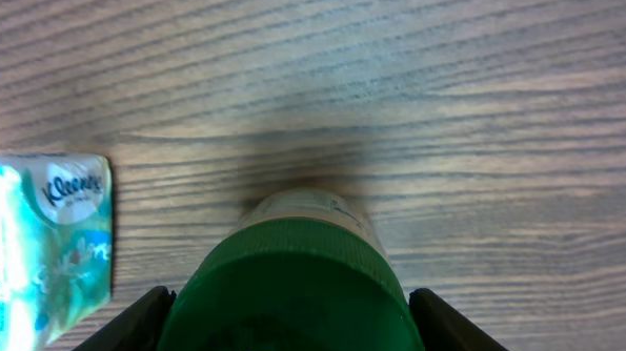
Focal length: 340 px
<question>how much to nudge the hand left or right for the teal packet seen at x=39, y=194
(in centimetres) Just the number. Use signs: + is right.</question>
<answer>-9.3</answer>
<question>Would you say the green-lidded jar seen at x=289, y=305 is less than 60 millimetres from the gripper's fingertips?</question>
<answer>yes</answer>
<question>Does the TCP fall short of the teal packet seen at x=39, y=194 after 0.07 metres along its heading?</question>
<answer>no</answer>
